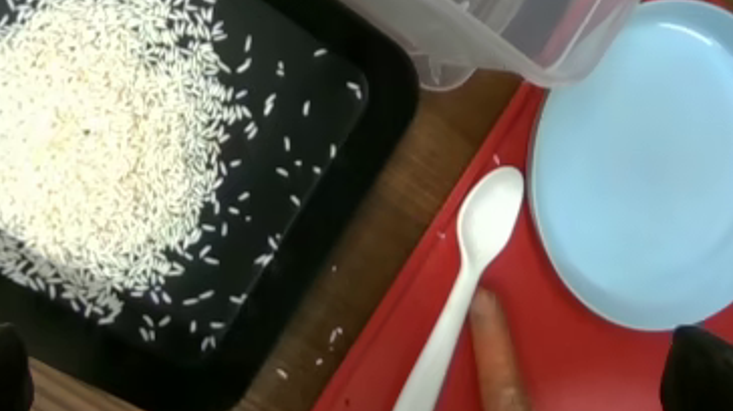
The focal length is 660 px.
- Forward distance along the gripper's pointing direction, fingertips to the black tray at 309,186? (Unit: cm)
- 20.5 cm.
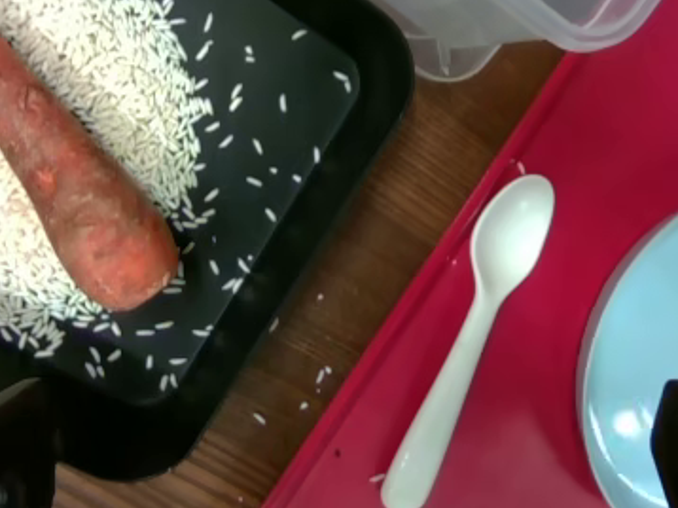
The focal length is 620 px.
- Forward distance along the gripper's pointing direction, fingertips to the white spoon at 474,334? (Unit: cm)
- 13.9 cm.
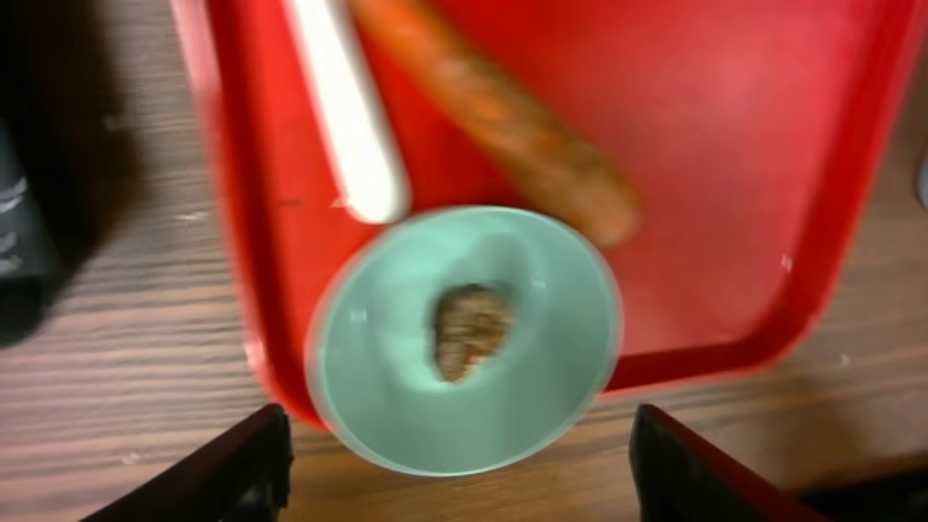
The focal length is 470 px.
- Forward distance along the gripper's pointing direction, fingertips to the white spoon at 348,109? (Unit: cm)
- 10.9 cm.
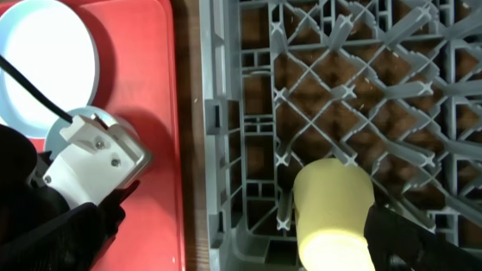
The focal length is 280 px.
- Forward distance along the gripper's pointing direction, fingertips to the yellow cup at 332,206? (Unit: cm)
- 9.3 cm.
